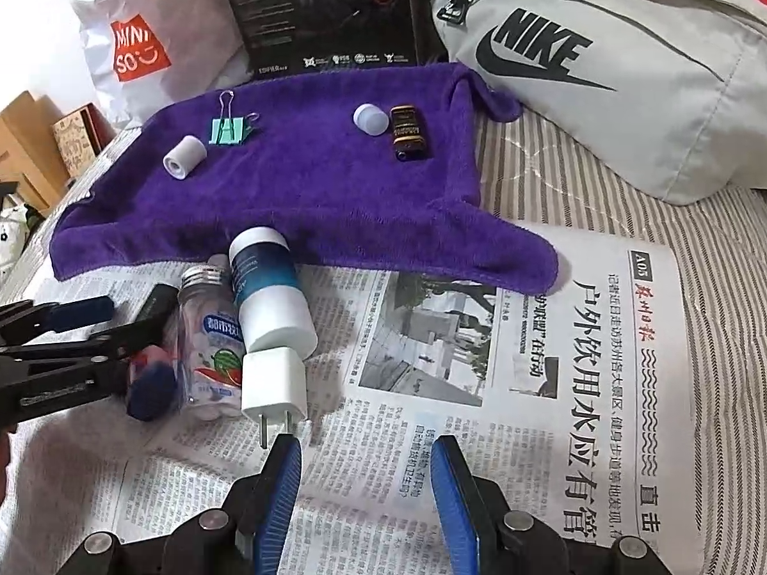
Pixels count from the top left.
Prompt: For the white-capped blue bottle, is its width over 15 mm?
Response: yes

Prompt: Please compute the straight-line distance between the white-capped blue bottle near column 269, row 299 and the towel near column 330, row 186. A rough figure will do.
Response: Approximately 122 mm.

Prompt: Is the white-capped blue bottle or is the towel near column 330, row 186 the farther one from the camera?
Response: It would be the towel.

